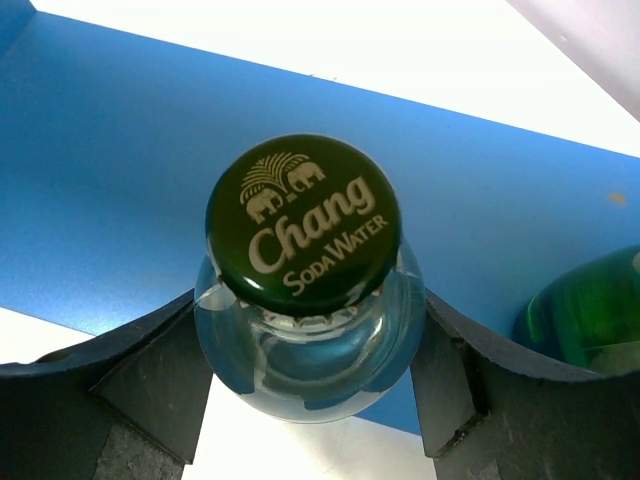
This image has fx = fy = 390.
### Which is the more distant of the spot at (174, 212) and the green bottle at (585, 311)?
The spot at (174, 212).

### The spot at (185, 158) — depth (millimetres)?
240 millimetres.

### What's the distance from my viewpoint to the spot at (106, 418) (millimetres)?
67 millimetres.

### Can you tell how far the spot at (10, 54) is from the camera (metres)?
0.262 metres.

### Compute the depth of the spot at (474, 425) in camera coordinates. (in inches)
2.8 inches.

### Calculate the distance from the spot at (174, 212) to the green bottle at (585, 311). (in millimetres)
210 millimetres.

